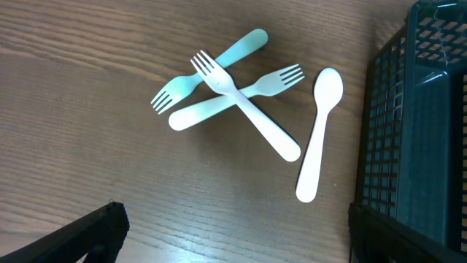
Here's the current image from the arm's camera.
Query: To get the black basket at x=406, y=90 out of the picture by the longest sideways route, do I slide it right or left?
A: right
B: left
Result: B: left
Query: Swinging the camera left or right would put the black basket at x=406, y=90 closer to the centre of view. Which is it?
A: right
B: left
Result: A: right
